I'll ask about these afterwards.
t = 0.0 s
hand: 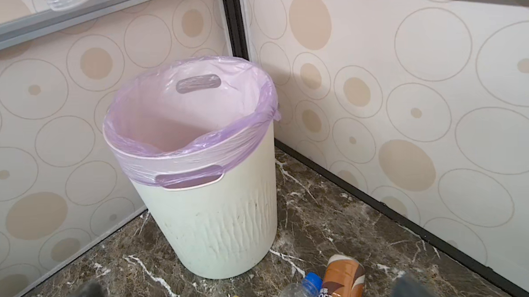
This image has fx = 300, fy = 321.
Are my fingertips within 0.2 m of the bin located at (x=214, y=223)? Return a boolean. false
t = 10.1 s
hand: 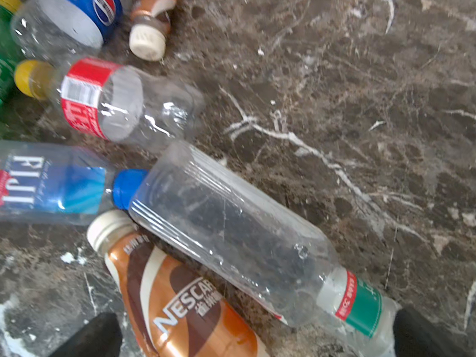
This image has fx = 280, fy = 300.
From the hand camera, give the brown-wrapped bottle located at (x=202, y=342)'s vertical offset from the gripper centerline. Shift 0.076 m down to line up.
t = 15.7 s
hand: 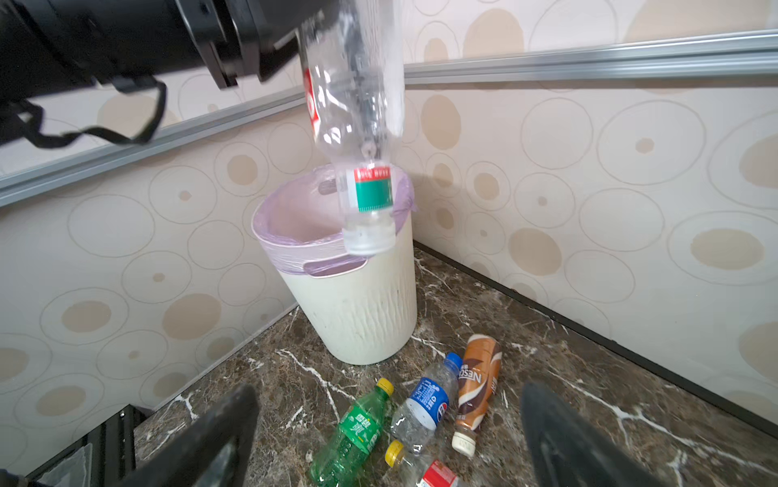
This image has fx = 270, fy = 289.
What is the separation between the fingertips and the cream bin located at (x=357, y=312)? The gap is 0.350 m.
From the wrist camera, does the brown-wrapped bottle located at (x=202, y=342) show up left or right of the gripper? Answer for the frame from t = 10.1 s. Left for the brown-wrapped bottle located at (x=202, y=342).
